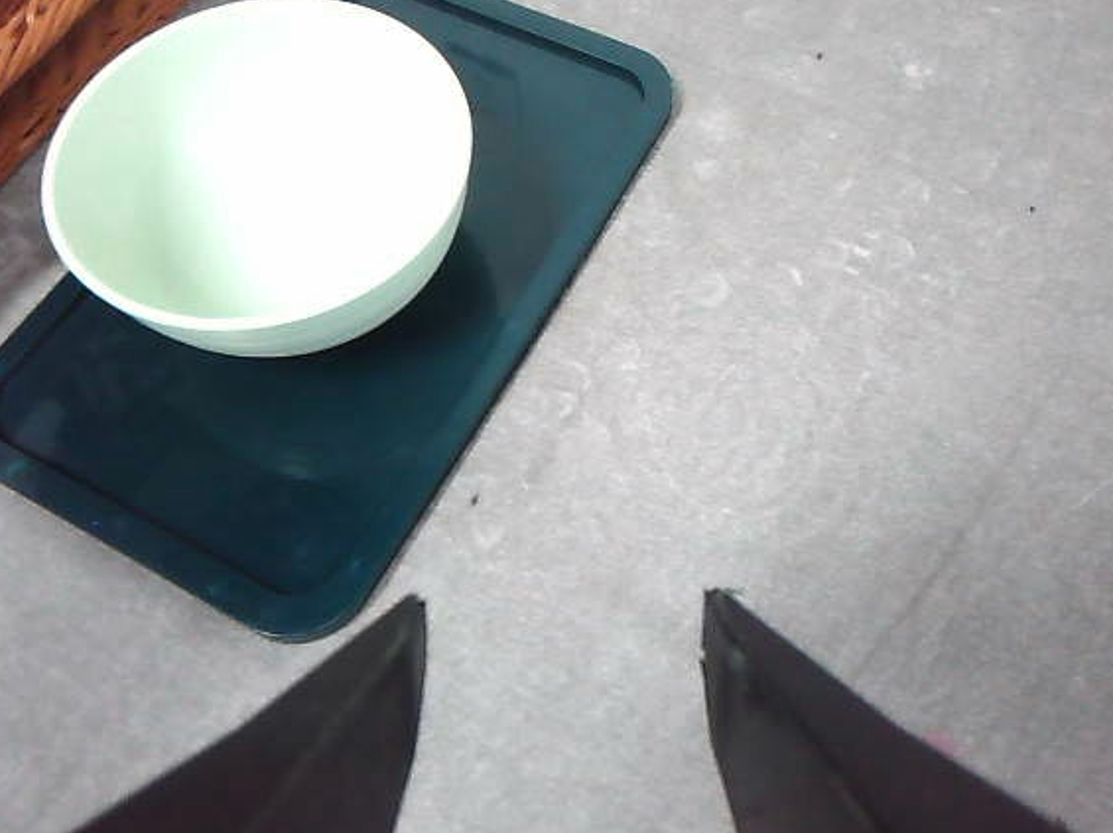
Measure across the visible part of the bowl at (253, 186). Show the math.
Real size ≈ 13.0 cm
Opposite edges: (54, 139), (462, 207)
Size in the image = √((462 − 54)² + (207 − 139)²) = 414 px
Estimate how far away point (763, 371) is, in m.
0.31
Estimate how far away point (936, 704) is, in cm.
26.6
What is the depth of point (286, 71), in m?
0.32
